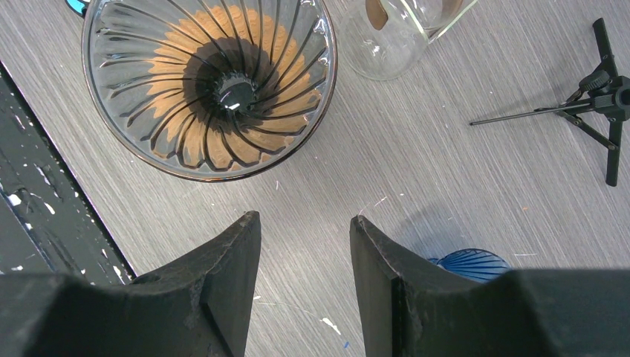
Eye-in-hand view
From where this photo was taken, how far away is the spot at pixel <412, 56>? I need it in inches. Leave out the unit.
13.7
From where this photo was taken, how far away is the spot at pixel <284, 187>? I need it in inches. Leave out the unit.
13.6
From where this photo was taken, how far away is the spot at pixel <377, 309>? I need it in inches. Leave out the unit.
3.5
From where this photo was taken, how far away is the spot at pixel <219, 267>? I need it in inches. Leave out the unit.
3.3
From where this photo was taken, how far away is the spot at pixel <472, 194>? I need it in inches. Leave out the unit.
14.3
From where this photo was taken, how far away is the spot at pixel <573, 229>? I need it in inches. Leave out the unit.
14.8
